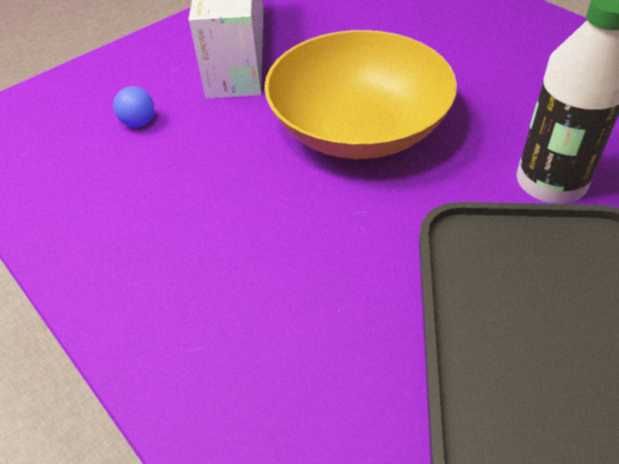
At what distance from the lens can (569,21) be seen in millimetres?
714

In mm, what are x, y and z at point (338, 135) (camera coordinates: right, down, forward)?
(29, -93, 592)

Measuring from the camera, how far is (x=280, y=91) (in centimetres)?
59.4

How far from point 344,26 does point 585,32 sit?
0.349m

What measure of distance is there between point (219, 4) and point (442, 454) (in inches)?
17.80

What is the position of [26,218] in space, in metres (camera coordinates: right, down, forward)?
(-0.251, -0.012, 0.543)

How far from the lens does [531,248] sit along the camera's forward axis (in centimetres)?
49.1

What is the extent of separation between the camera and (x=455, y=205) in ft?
1.687

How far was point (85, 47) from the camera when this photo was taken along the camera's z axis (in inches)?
92.38

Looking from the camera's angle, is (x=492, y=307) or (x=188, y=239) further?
(x=188, y=239)

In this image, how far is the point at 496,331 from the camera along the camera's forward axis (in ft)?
1.453

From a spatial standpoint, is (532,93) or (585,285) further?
(532,93)

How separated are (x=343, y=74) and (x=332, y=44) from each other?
3.2cm

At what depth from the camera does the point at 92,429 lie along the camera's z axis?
1330 millimetres

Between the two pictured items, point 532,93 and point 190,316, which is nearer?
point 190,316

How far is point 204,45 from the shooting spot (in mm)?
600

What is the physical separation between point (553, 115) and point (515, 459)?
0.256 meters
